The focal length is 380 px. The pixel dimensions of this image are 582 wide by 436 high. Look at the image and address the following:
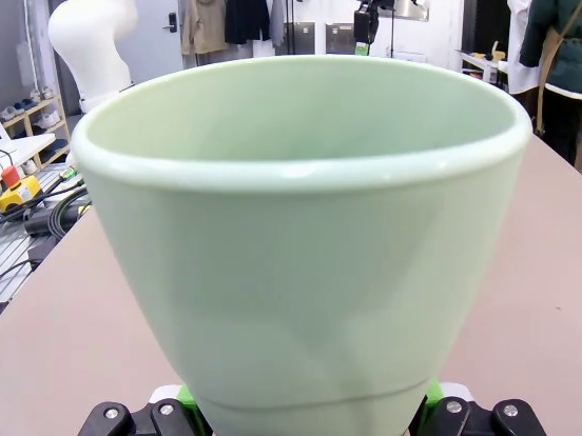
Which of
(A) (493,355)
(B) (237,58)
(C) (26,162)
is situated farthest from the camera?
(B) (237,58)

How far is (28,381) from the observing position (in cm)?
18.5

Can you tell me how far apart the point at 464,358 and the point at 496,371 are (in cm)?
2.1

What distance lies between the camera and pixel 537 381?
0.557 feet

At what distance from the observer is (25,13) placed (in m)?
2.51

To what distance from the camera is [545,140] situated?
152.9cm

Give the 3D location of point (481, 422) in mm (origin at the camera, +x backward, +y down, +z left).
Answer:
(-84, 55, -51)

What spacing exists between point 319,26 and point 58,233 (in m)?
3.35

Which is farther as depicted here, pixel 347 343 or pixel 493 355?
pixel 493 355

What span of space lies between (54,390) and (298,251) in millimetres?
220

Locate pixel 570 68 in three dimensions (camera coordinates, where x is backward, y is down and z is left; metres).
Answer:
(-1.207, -0.648, -1.154)

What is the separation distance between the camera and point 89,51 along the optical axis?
56.5 centimetres

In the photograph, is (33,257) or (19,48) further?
(19,48)

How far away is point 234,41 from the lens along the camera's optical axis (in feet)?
11.26

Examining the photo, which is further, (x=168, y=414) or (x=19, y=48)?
(x=19, y=48)

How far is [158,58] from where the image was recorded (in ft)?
11.44

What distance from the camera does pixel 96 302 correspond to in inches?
9.75

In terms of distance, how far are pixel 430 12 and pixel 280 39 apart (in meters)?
1.48

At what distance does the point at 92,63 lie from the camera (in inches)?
23.05

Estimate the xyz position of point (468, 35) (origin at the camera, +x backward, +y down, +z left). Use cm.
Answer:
(-322.6, -185.2, -173.5)

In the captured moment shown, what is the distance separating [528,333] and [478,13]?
13.084 feet

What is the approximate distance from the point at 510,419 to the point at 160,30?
400.7 centimetres

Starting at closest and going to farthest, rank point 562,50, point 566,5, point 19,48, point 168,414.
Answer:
point 168,414
point 566,5
point 562,50
point 19,48
